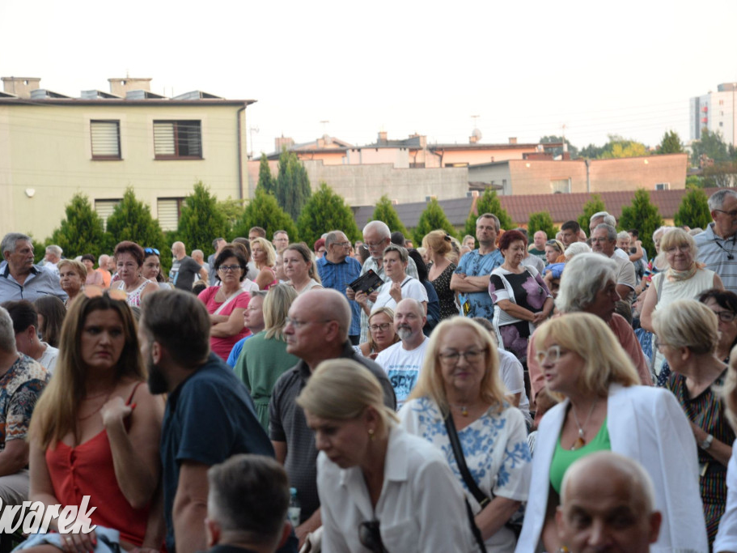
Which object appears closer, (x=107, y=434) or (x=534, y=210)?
(x=107, y=434)

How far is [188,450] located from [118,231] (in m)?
24.5

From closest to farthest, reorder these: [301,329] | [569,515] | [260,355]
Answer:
[569,515], [301,329], [260,355]

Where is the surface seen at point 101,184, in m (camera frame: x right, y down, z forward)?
(-11.78, -4.07, 37.23)

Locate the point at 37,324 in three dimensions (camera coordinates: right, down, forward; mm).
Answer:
(-2497, 360, 6375)

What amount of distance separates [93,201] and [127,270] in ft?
97.8

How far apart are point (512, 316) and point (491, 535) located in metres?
4.41

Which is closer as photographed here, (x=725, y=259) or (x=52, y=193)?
(x=725, y=259)

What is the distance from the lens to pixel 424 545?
10.5 feet

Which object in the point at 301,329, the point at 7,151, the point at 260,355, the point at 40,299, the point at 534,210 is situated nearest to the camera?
the point at 301,329

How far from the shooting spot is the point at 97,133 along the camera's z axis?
37673mm

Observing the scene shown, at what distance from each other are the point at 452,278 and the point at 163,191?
31.0 metres

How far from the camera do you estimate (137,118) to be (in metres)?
37.1

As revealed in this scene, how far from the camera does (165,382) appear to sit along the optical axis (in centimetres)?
358

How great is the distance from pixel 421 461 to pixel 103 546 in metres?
1.47

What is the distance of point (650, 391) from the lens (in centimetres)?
350

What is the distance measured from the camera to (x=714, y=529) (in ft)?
13.2

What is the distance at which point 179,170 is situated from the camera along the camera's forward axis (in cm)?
3790

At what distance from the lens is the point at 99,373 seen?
3.96 meters

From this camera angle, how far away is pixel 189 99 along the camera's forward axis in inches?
1503

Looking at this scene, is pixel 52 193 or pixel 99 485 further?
pixel 52 193

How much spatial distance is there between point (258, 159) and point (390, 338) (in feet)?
226

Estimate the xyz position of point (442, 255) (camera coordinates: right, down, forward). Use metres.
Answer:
(0.82, -0.23, 9.36)
